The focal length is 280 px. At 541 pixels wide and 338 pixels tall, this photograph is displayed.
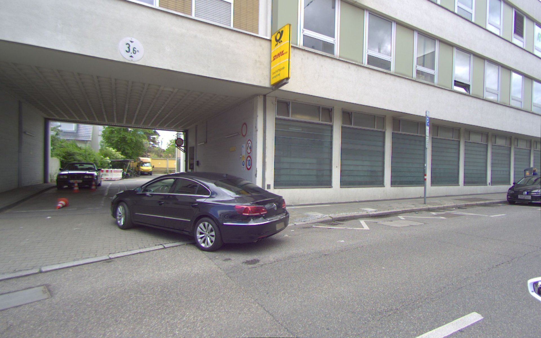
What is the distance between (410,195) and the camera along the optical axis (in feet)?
48.1

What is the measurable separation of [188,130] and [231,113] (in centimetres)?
843

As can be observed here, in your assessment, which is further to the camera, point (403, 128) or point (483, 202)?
point (403, 128)

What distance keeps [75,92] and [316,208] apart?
1041 centimetres

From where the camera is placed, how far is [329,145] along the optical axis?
1219cm

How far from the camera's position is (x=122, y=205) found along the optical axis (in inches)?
259

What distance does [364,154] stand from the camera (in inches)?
522

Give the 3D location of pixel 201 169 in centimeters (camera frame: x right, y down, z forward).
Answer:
(-435, -10, 1692)

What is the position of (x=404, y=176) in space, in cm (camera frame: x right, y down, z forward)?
(707, 27, 1484)

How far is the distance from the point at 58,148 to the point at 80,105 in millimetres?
10738

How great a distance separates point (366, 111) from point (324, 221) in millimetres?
6858

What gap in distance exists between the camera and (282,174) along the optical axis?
36.7 feet

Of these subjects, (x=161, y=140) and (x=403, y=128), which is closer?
(x=403, y=128)

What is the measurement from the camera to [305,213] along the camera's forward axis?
893 cm

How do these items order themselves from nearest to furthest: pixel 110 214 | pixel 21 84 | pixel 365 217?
1. pixel 110 214
2. pixel 365 217
3. pixel 21 84

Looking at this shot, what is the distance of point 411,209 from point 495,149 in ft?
44.2

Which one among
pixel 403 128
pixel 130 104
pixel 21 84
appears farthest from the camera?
pixel 403 128

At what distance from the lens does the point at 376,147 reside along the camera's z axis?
13.7 metres

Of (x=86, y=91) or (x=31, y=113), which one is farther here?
(x=31, y=113)

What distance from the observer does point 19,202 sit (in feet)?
30.1

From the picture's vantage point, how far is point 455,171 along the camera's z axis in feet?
56.1

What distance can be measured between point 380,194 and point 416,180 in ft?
10.2

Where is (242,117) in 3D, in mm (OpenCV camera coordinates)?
(-1229, -2122, 11332)
